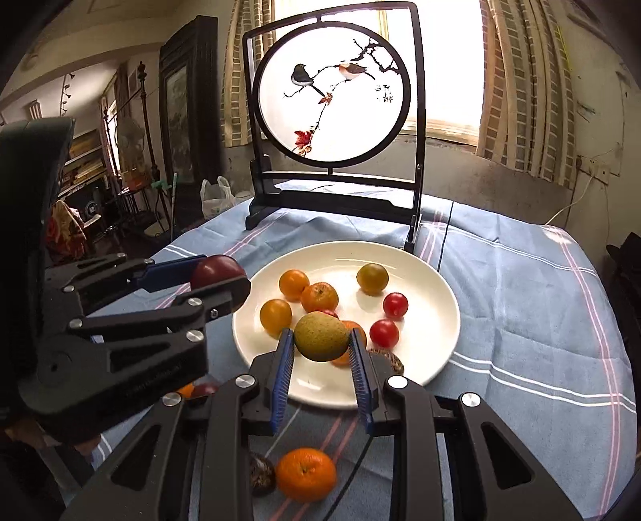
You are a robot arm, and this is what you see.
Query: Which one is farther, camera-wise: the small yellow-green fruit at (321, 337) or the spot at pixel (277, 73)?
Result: It would be the spot at pixel (277, 73).
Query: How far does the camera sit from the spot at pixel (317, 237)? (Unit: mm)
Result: Depth: 459 millimeters.
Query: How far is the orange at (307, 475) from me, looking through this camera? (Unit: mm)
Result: It's 125 millimeters away.
